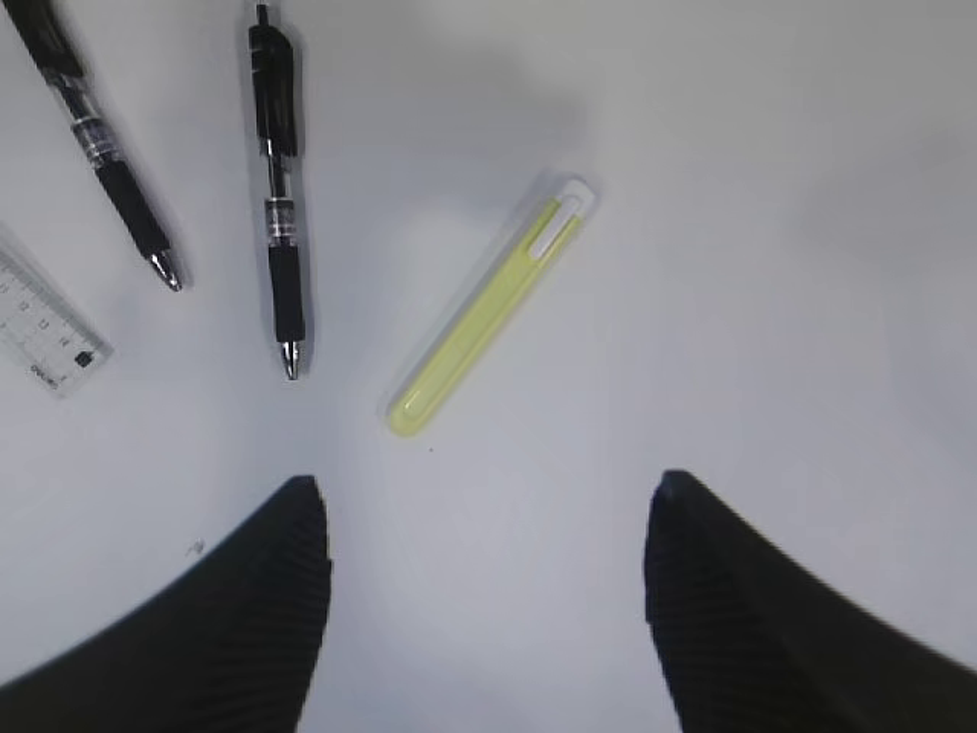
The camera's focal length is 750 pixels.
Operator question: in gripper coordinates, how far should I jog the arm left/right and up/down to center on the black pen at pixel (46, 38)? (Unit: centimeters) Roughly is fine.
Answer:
left by 16 centimeters, up by 6 centimeters
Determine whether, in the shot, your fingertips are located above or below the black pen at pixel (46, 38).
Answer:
below
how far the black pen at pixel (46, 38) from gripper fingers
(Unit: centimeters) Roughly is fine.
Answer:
28 centimeters
